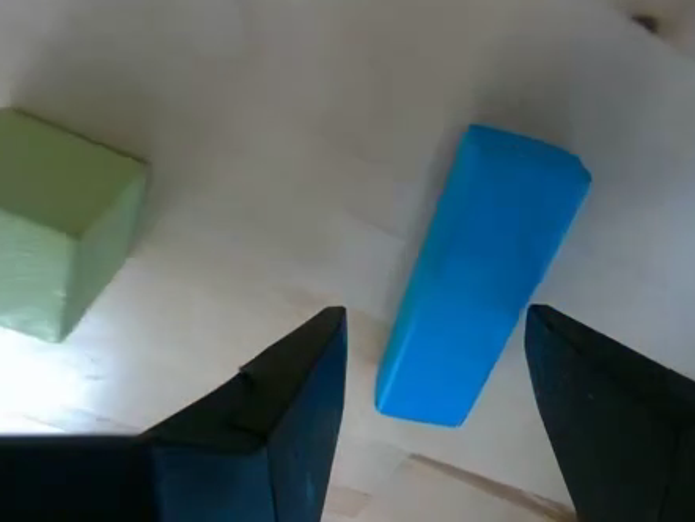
If you're looking at the light green block at (18, 225) in the image and want to look at the blue bar block at (480, 296) next, which way do you shift your gaze, left or right?
Answer:
right
In a mirrored copy of this image, which would be further left, the blue bar block at (480, 296) or the light green block at (18, 225)?
Answer:
the blue bar block
